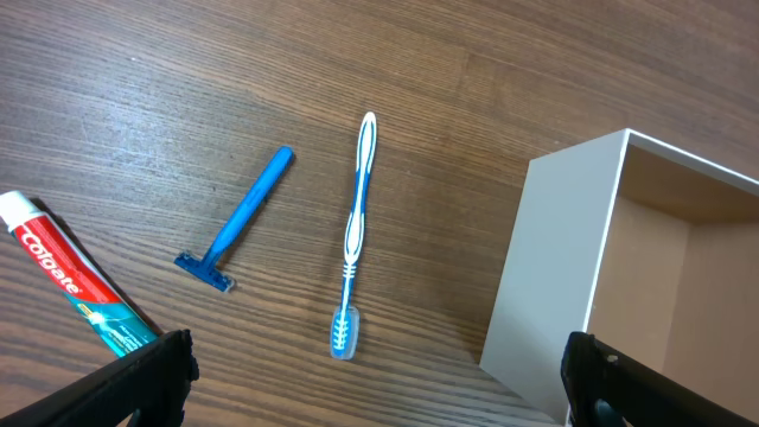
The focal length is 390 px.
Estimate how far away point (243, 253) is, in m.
0.283
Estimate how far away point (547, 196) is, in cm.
29.0
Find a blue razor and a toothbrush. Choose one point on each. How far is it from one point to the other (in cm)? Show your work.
Blue razor: pixel (202, 268), depth ≈ 26.4 cm
Toothbrush: pixel (344, 336), depth ≈ 27.4 cm
Offset in the image plane ≈ 10.9 cm
Depth offset = 27.4 − 26.4 = 1.0 cm
Total distance = √(offset in the image plane² + depth offset²) = √(10.9² + 1.0²) = 10.9 cm
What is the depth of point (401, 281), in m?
0.306
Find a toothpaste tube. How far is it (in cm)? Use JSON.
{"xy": [120, 326], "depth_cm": 25.0}
